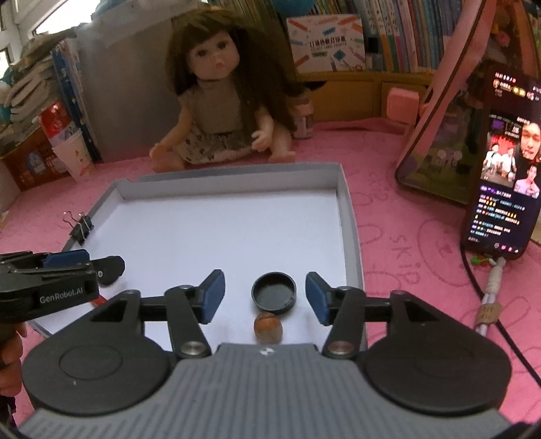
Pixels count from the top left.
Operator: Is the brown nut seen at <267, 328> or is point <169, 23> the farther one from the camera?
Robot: Point <169, 23>
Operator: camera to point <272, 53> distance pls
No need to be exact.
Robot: 0.28 m
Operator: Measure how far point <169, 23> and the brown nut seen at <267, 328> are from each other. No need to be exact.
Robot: 0.46 m
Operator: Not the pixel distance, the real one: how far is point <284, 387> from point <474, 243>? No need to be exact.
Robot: 0.23 m
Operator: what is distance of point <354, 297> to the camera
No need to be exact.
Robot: 0.09 m
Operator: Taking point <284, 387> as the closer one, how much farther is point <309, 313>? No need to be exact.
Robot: 0.13 m
